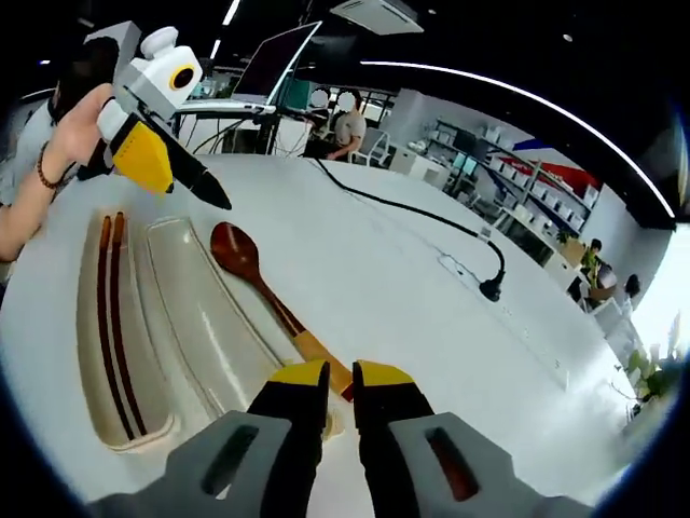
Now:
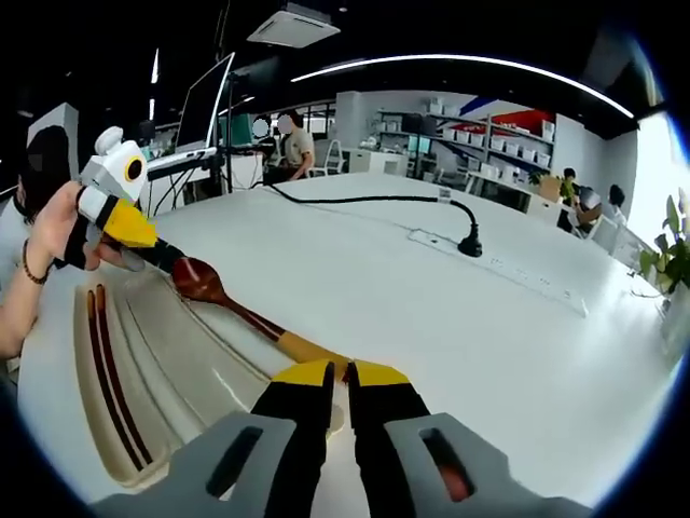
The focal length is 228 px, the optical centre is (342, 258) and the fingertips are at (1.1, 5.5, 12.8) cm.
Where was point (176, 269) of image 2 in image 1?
[216, 232]
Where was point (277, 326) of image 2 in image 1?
[298, 322]
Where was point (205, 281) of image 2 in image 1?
[243, 254]
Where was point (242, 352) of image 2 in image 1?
[264, 337]
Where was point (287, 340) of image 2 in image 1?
[304, 338]
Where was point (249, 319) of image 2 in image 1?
[275, 308]
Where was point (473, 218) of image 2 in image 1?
[503, 264]
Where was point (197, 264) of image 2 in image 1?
[239, 235]
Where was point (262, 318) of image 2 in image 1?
[287, 310]
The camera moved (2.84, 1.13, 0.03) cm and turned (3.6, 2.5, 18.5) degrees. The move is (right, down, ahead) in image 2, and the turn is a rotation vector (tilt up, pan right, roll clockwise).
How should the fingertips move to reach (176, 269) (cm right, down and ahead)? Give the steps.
Same point in image 1: (216, 232)
Lens distortion: too large to triangulate
Estimated depth ~ 16.4 cm
Right of the camera ~ -14.8 cm
Down from the camera ~ 1.0 cm
Offset = (right, down, depth) - fingertips = (-14.8, 1.0, 16.4) - (1.1, 5.5, 12.8) = (-15.9, -4.5, 3.6) cm
Would closing now pinch that exact spot? no
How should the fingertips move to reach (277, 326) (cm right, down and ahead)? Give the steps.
Same point in image 1: (298, 322)
Lens distortion: too large to triangulate
Estimated depth ~ 14.8 cm
Right of the camera ~ -4.5 cm
Down from the camera ~ 4.7 cm
Offset = (right, down, depth) - fingertips = (-4.5, 4.7, 14.8) - (1.1, 5.5, 12.8) = (-5.6, -0.8, 2.0) cm
Would closing now pinch that exact spot? no
